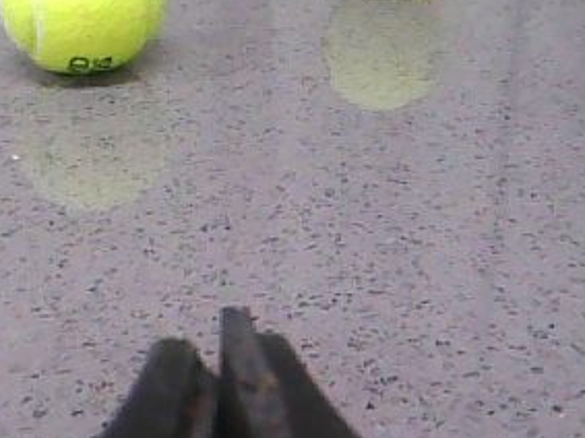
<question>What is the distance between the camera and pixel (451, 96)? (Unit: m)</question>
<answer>~0.40 m</answer>
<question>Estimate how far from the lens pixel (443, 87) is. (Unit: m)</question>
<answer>~0.41 m</answer>
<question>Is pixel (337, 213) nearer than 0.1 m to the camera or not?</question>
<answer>no</answer>
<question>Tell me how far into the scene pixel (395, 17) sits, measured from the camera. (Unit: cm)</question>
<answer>~49 cm</answer>
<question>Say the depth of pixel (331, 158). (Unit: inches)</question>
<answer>~14 in</answer>
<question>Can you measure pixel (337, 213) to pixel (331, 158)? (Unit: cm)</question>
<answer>~4 cm</answer>
